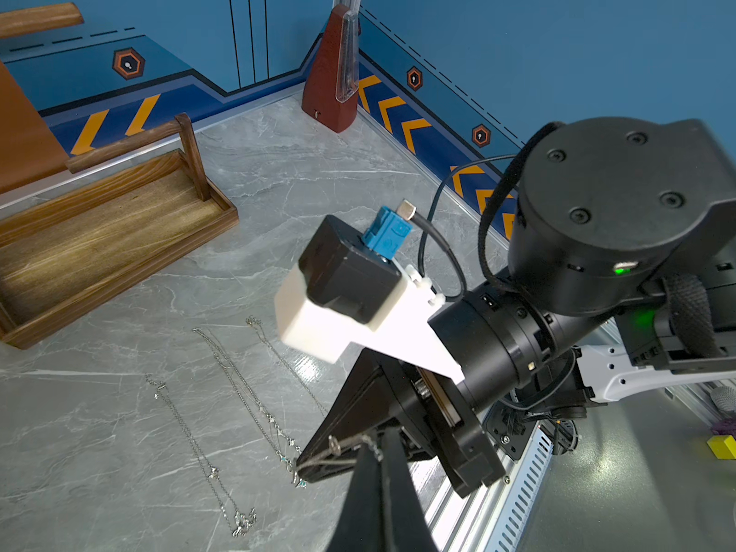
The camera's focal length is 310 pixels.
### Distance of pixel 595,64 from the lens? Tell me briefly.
The depth is 46.0 centimetres.

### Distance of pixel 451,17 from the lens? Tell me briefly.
The depth is 56.7 centimetres.

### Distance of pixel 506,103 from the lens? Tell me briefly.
The depth is 57.7 centimetres.

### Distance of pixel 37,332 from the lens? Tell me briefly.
The depth is 39.3 centimetres.

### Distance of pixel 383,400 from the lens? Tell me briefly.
The depth is 16.7 centimetres.

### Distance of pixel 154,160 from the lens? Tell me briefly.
The depth is 51.4 centimetres.

